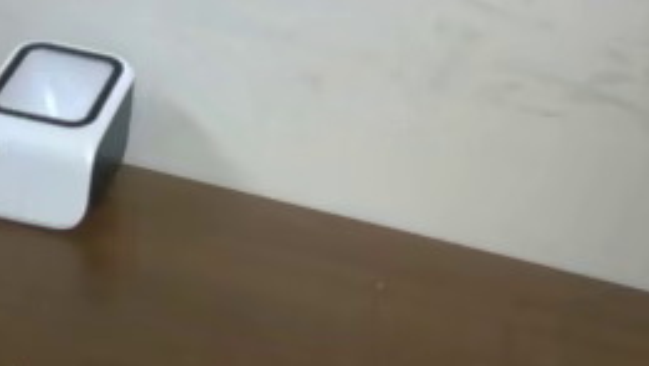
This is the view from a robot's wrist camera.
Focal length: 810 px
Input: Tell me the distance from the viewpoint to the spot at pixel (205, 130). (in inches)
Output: 25.2 in
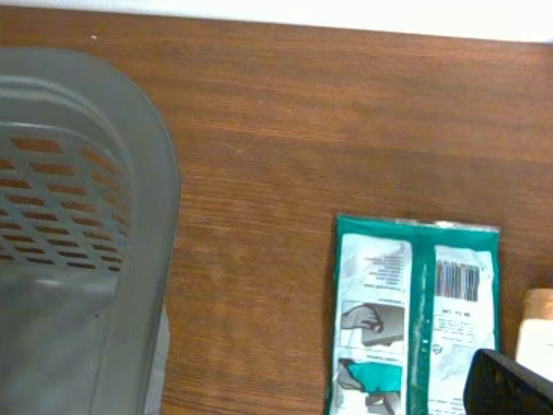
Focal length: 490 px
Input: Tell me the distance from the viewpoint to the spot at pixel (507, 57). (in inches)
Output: 21.7 in
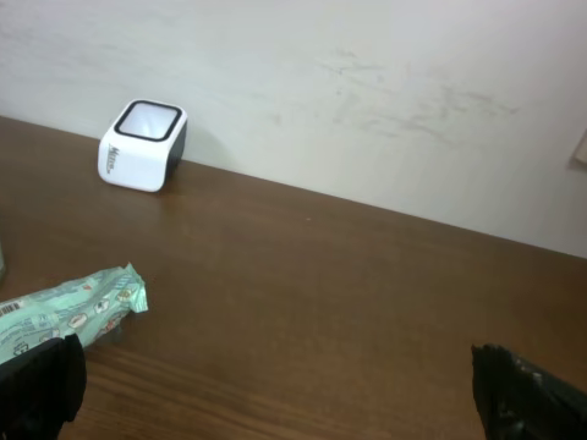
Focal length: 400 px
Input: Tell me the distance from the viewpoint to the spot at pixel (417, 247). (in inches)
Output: 21.6 in
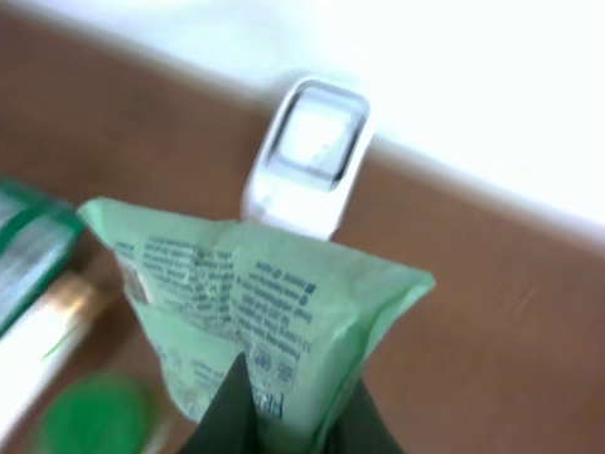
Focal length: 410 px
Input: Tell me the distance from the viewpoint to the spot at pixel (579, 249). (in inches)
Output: 17.0 in
